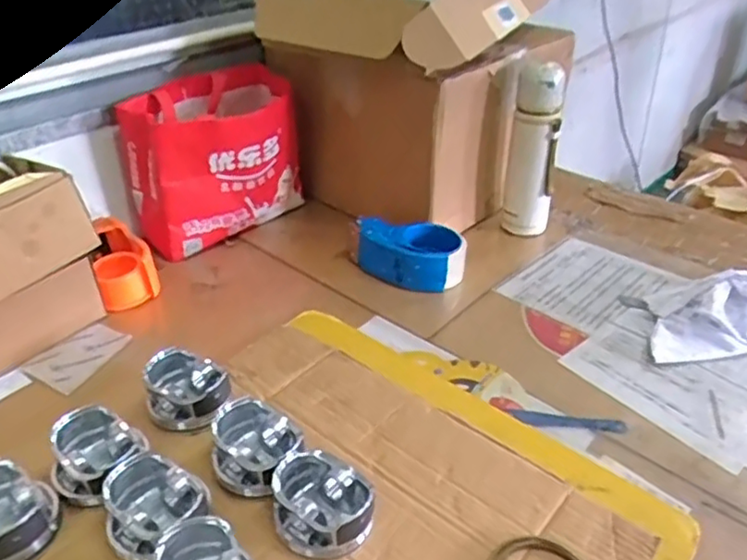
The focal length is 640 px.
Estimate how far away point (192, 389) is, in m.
0.637
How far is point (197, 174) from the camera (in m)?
0.867
